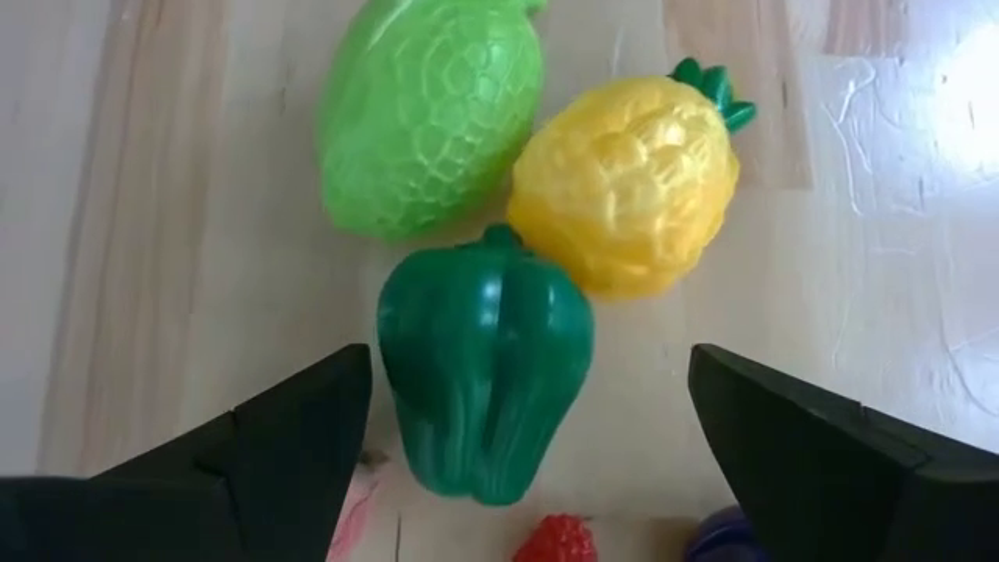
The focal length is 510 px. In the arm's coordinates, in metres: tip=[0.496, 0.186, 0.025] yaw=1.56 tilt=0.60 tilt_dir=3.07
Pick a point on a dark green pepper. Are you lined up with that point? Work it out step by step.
Dark green pepper: at (467, 337)
Spot straight below the gripper: (544, 365)
Error right in the picture ≈ -0.016 m
Error up in the picture ≈ 0.004 m
Picture right, in the arm's axes = (cos(yaw), sin(yaw)) = (cos(1.56), sin(1.56)) = (0.011, 1.000)
Picture up, in the arm's axes = (-sin(yaw), cos(yaw)) = (-1.000, 0.011)
Move = error right * picture right + error up * picture up = -0.016 * (0.011, 1.000) + 0.004 * (-1.000, 0.011) = (-0.004, -0.016) m
Goal = tip + move = (0.496, 0.186) + (-0.004, -0.016) = (0.492, 0.170) m
Distance to move = sqrt((-0.004)^2 + (-0.016)^2) = 0.016 m
Lined up (within 0.02 m)? 0.016 < 0.02, so yes
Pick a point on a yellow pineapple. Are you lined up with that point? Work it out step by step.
Yellow pineapple: at (634, 186)
Spot straight below the gripper: (544, 365)
Error right in the picture ≈ 0.016 m
Error up in the picture ≈ 0.033 m
Picture right, in the arm's axes = (cos(yaw), sin(yaw)) = (cos(1.56), sin(1.56)) = (0.011, 1.000)
Picture up, in the arm's axes = (-sin(yaw), cos(yaw)) = (-1.000, 0.011)
Move = error right * picture right + error up * picture up = 0.016 * (0.011, 1.000) + 0.033 * (-1.000, 0.011) = (-0.033, 0.016) m
Goal = tip + move = (0.496, 0.186) + (-0.033, 0.016) = (0.463, 0.202) m
Distance to move = sqrt((-0.033)^2 + 0.016^2) = 0.037 m
Lined up (within 0.02 m)? 0.037 >= 0.02, so no
